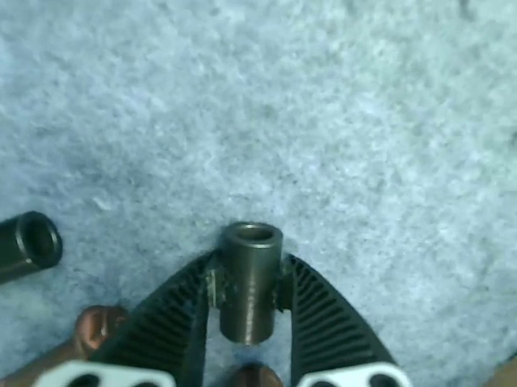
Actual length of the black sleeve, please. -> Estimated 3.7 cm.
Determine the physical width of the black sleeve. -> The black sleeve: about 1.7 cm.
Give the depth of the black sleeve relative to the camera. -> Its depth is about 10.5 cm.
